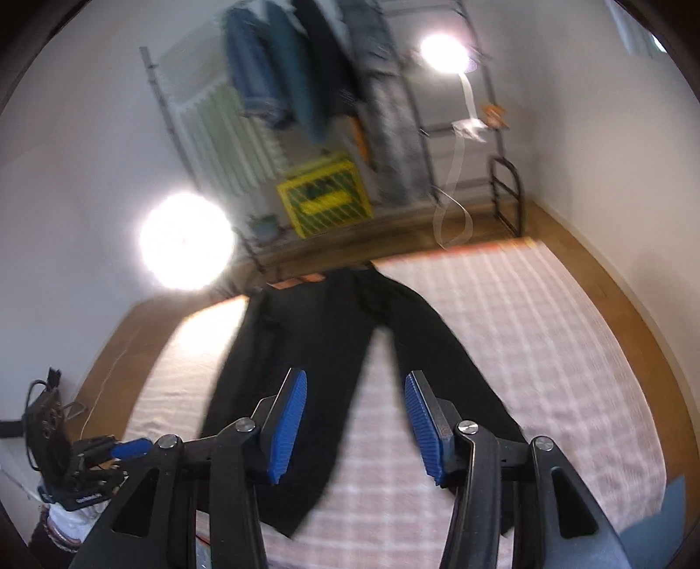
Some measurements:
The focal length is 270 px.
Estimate the extra distance from the camera to point 134,265 compared with point 253,191.
Options: 90.1 cm | 56.6 cm | 35.5 cm | 143.4 cm
Answer: 90.1 cm
Say the depth of point 333,199.
Options: 107.6 cm | 67.8 cm
Answer: 107.6 cm
Which one's nearer, point 433,260 or point 361,262?
Options: point 361,262 | point 433,260
Answer: point 433,260
What's the range from the camera to point 454,265?
Options: 26.5 cm | 58.0 cm
Answer: 58.0 cm
Where along the depth axis is point 489,293, counting from the camera?
Options: 25.0 cm | 48.5 cm
Answer: 48.5 cm
Give me the direct distance from point 361,262 to point 333,199.
Options: 19.6 cm | 35.7 cm | 10.8 cm | 65.0 cm
Answer: 35.7 cm
